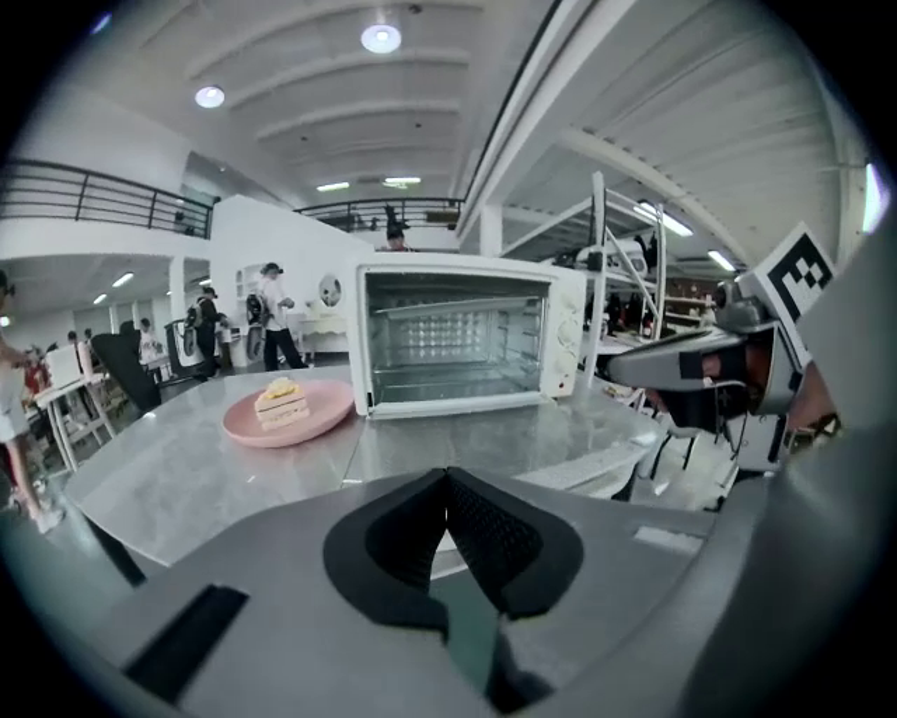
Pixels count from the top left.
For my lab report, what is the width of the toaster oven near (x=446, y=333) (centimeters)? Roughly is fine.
I'd estimate 26 centimeters.
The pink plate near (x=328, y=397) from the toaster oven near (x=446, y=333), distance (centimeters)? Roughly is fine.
Straight line: 33 centimeters.
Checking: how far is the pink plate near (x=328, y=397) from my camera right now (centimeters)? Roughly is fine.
The pink plate near (x=328, y=397) sits about 38 centimeters away.
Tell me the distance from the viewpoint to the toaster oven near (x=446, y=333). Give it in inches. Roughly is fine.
It's 22 inches away.
